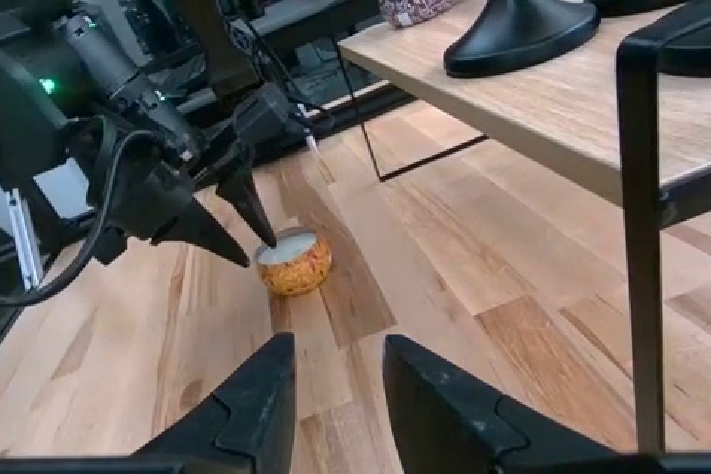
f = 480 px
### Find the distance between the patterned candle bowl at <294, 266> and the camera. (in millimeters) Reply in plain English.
The depth of the patterned candle bowl at <294, 266> is 385 mm.

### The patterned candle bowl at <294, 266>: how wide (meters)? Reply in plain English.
The patterned candle bowl at <294, 266> is roughly 0.063 m across.

